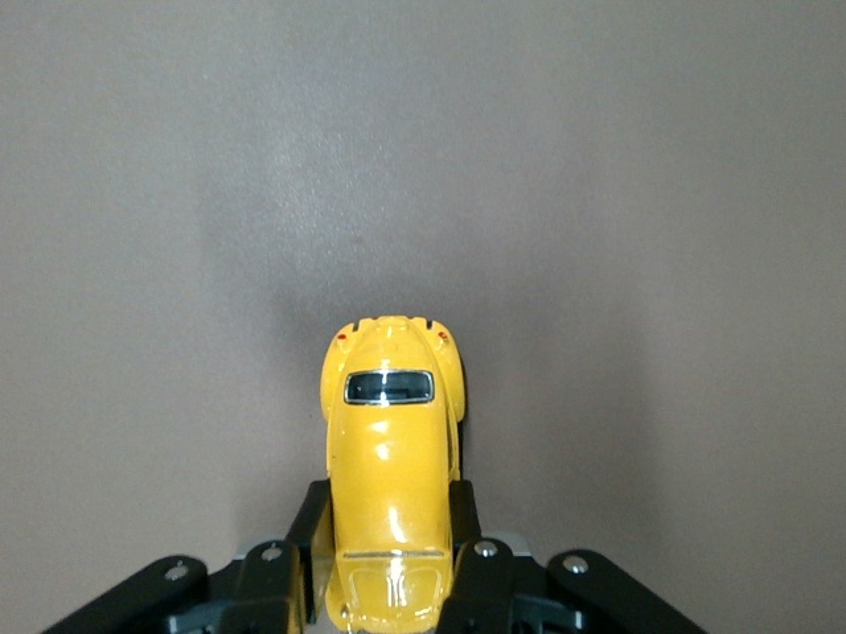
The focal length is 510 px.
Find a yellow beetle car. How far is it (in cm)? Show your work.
Position in the image: (391, 379)
Opposite edges: (329, 474), (459, 474)
Apparent size = 459 − 329 = 130 px
Physical size ≈ 4.0 cm
Depth = focal length × physical size ÷ apparent size = 510 × 4.0 ÷ 130 = 15.7 cm
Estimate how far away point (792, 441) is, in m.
0.191
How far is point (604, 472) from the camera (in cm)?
18.9
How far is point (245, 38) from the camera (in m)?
0.181
